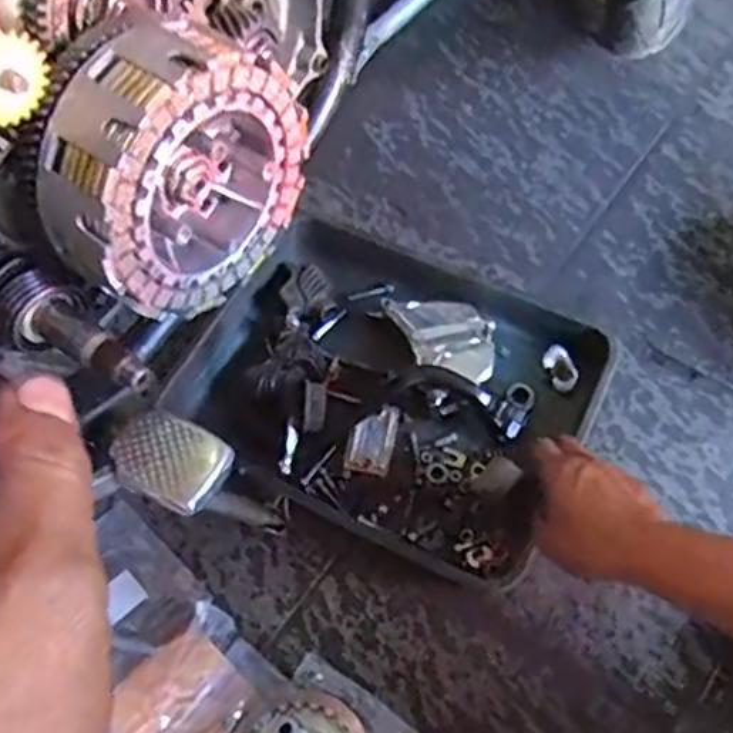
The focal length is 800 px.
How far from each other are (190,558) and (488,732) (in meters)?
0.286

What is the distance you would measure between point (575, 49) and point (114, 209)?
2.466 feet

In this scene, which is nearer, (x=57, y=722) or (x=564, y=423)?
(x=57, y=722)

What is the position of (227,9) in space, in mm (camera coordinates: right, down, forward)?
(-68, -175, 399)

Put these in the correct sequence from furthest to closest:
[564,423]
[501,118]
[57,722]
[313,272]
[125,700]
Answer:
[501,118], [313,272], [564,423], [125,700], [57,722]

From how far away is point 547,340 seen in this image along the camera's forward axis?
2.428 feet

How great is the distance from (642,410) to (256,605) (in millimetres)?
382

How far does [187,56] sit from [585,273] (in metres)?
0.565

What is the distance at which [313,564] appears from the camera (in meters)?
0.678

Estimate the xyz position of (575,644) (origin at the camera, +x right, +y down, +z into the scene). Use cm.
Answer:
(16.7, 22.2, 62.3)

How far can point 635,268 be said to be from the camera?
0.788 metres

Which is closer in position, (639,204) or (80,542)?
(80,542)

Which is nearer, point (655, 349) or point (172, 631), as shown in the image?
point (172, 631)

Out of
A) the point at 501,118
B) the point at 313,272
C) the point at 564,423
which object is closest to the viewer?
the point at 564,423

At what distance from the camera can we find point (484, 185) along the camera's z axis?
859 mm

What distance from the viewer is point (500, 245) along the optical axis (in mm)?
820

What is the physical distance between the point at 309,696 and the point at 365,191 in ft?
1.686

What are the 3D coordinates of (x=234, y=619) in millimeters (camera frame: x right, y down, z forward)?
(-109, 209, 655)

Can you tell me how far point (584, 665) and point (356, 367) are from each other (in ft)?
1.070

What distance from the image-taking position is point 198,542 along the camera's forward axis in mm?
695

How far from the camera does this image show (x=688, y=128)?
866 millimetres

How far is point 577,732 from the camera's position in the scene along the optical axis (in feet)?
1.961

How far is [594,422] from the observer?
717mm
